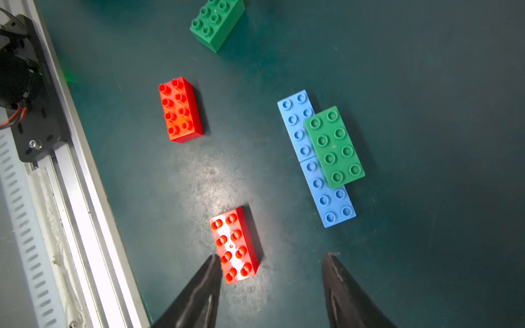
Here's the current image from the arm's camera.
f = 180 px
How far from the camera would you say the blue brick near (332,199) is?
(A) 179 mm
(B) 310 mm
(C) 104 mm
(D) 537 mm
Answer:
(A)
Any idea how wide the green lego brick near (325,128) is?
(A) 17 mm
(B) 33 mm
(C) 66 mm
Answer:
(B)
